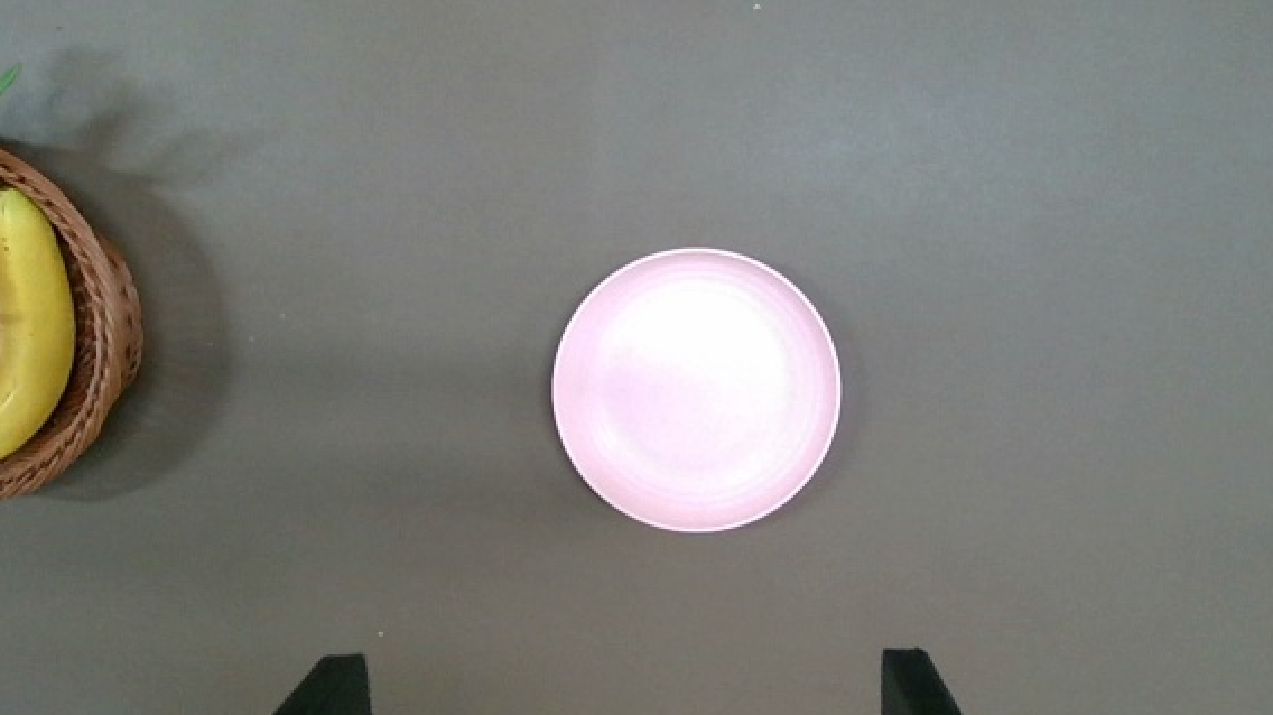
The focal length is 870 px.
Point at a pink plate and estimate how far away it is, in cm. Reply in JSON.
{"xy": [700, 391], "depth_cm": 60.8}
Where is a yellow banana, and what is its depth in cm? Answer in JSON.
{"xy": [19, 335], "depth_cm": 56.5}
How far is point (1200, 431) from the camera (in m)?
0.60
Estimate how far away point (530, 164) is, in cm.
59.7
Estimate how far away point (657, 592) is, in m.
0.64
